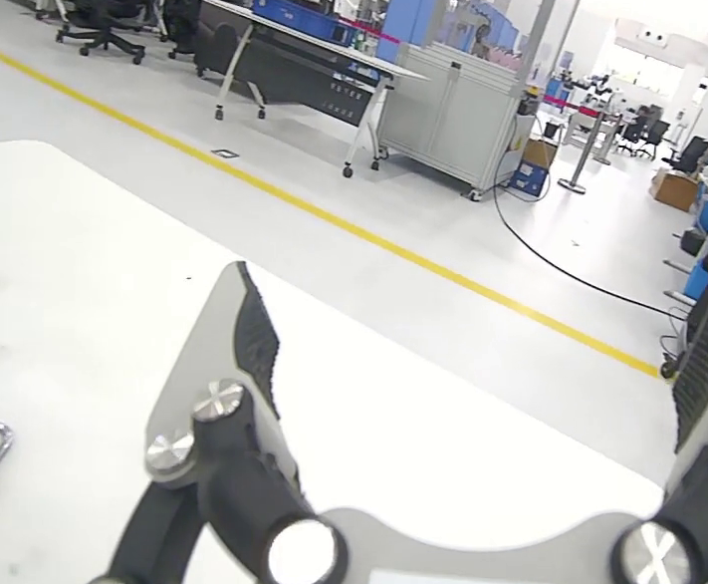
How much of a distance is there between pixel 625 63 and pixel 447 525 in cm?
653.0

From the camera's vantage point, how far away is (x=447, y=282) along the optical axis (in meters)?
2.129

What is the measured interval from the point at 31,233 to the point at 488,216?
2660 millimetres

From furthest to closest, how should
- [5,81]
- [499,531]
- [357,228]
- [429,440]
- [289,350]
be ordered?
[5,81] > [357,228] > [289,350] > [429,440] > [499,531]

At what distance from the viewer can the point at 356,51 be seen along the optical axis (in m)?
2.914

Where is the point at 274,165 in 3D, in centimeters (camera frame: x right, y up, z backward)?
(-43.7, 72.0, -274.5)

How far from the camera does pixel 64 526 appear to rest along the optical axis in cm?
34.9

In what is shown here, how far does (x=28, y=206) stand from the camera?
2.100ft

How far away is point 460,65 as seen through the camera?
9.380 feet

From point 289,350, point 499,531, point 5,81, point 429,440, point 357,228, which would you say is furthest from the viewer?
point 5,81

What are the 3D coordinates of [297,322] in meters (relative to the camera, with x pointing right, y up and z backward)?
(-0.059, -0.031, -0.564)

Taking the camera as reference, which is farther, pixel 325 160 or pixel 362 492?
pixel 325 160

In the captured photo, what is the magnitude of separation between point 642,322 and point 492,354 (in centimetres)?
104.3

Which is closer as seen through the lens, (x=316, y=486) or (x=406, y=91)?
(x=316, y=486)

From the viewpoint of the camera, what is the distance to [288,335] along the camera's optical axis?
542mm

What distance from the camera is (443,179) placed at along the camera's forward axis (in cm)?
330.3

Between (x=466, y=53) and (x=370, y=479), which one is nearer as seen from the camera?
(x=370, y=479)

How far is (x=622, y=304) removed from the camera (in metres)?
2.314

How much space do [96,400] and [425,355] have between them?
1.352 m

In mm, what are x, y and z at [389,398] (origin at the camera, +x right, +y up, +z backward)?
(39, -105, -493)

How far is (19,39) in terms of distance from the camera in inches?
139.93

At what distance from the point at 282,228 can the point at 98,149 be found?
3.244 ft

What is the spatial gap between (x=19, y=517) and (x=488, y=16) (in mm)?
3512
